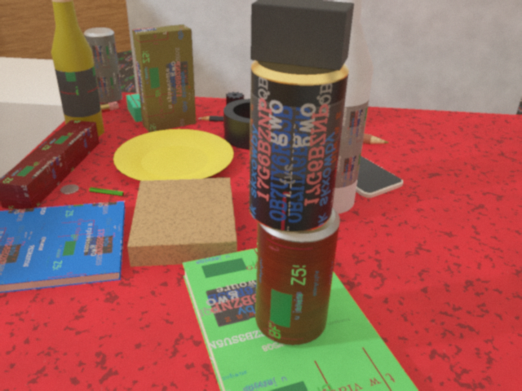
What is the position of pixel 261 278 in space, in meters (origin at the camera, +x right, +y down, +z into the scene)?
(0.000, 0.069, 0.412)

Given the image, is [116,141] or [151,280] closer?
[151,280]

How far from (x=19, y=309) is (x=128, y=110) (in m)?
0.52

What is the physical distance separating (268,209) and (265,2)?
14.1cm

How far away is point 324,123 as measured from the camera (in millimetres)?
325

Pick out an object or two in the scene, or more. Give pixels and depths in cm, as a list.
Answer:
- plate (173, 155): 77.0 cm

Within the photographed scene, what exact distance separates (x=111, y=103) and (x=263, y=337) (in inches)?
24.81

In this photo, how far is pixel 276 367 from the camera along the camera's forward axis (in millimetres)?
415

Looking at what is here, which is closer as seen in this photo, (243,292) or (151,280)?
(243,292)

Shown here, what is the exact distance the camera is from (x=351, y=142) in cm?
59.9

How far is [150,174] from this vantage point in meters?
0.71

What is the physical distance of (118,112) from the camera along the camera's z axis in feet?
3.02

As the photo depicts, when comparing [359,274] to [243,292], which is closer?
[243,292]

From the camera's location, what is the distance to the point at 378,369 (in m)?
0.42

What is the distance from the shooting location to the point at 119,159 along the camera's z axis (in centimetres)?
73.5

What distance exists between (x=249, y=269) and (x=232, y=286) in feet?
0.10

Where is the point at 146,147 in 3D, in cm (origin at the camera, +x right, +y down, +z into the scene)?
(-18.2, -7.7, 78.4)

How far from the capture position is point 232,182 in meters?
0.71
